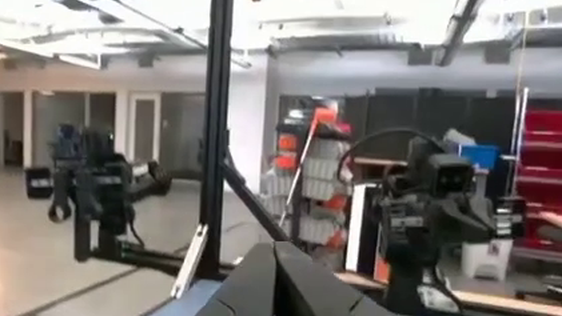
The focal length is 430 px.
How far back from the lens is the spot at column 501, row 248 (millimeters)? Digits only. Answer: 3585
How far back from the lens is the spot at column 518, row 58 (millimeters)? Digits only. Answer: 4335
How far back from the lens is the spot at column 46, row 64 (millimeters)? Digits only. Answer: 4712
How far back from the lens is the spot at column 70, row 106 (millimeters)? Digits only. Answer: 4717
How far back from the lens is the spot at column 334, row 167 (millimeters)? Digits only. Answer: 2829
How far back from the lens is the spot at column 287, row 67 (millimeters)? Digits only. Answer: 4773
